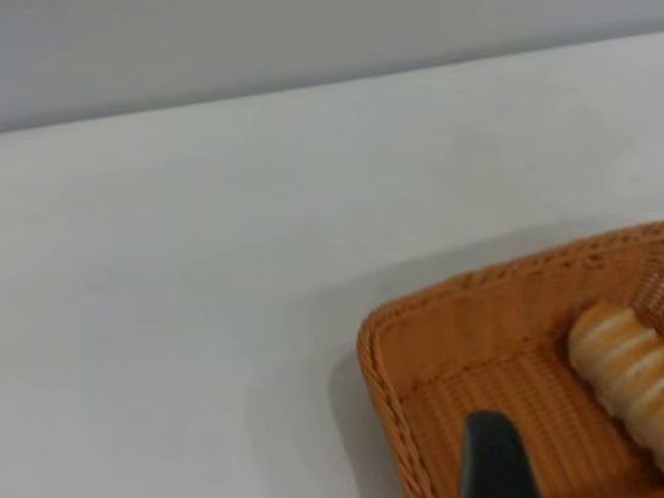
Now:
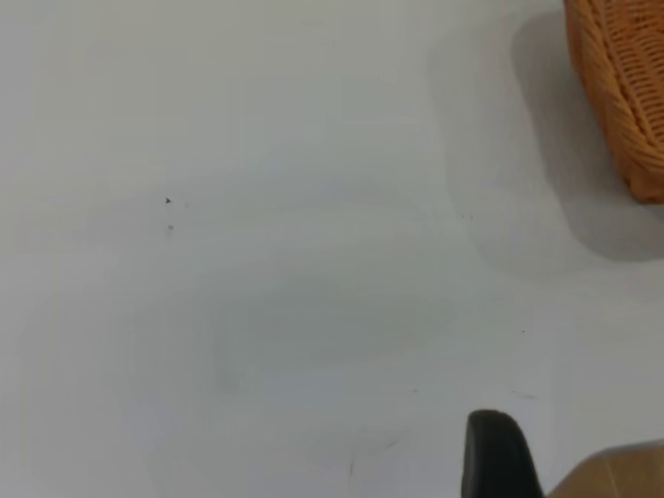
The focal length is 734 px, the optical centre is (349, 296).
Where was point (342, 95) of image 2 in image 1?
[156, 463]
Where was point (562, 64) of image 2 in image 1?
[371, 410]
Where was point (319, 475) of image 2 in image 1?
out of view
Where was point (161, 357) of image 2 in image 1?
out of view
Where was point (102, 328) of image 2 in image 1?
out of view
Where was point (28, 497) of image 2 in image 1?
out of view
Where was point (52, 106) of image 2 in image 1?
out of view
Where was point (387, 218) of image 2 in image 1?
out of view
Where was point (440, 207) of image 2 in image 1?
out of view
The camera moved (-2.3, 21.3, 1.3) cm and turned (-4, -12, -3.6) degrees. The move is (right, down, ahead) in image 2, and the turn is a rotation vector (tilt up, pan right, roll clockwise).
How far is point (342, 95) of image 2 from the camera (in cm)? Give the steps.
Match in image 1: (156, 463)
Lens distortion: small
Without the rotation = (156, 463) rotated by (4, 12, 3.6) degrees = (307, 398)
Disparity in y = 398 - 95 = 303 px
Pixels from centre = 398 - 296 = 102 px
Depth = (focal length · move down - pixels from centre · move ahead) / disparity = (734 · 21.3 - 102 · 1.3) / 303 = (15634.2 - 132.6) / 303 = 15501.6 / 303 = 51.2 cm
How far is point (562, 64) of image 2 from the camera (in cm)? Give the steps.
Match in image 1: (371, 410)
Lens distortion: small
Without the rotation = (371, 410) rotated by (4, 12, 3.6) degrees = (521, 366)
Disparity in y = 366 - 64 = 302 px
Pixels from centre = 366 - 296 = 70 px
Depth = (focal length · move down - pixels from centre · move ahead) / disparity = (734 · 21.3 - 70 · 1.3) / 302 = (15634.2 - 91) / 302 = 15543.2 / 302 = 51.5 cm
